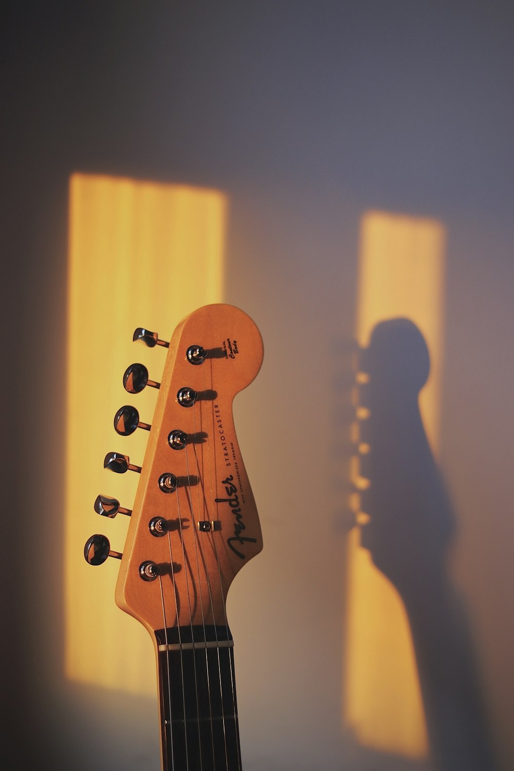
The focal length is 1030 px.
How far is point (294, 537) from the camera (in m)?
0.717
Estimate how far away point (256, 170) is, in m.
0.727
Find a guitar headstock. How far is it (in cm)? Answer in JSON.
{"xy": [189, 476], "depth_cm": 56.2}
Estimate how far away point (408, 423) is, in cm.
72.5
